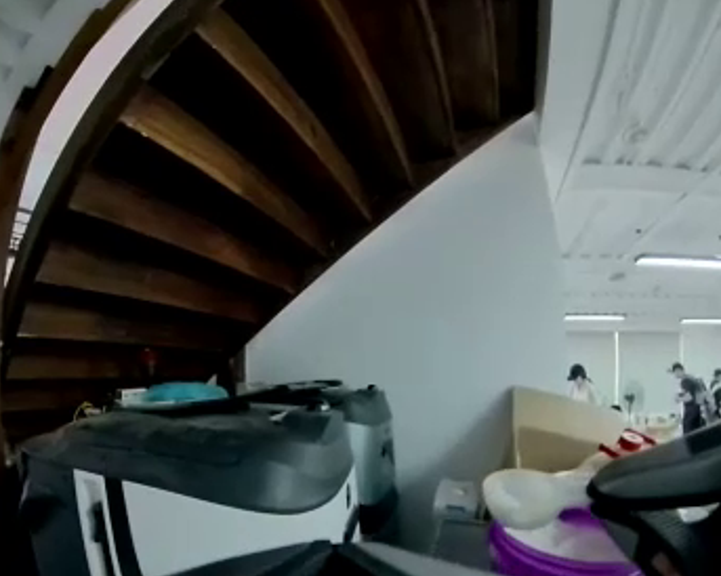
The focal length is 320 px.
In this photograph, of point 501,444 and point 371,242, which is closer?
point 501,444

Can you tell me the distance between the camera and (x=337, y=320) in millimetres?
1658

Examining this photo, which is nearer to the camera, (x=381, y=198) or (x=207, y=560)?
(x=207, y=560)

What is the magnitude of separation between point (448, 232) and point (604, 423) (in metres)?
1.125

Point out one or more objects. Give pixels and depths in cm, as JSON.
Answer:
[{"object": "bowl", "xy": [581, 551], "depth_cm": 21.6}, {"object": "spoon", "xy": [537, 492], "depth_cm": 13.4}]

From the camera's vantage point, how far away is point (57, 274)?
77.9 centimetres

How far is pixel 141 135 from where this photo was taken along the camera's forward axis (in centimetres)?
70.9

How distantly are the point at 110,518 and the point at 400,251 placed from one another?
1.544 metres

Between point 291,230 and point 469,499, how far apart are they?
4.216ft

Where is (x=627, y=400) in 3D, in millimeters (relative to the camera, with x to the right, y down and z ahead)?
(5031, 1723, 4758)

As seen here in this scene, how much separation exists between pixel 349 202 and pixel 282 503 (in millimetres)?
1304

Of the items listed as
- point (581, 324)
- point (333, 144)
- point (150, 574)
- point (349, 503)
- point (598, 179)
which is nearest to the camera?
point (150, 574)

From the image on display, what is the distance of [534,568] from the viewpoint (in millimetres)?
167

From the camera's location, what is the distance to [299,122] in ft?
3.353

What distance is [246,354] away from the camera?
1790 millimetres

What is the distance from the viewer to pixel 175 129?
0.802 metres

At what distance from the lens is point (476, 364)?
142.9 cm

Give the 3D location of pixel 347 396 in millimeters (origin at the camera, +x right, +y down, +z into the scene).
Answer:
(-42, 378, 1069)
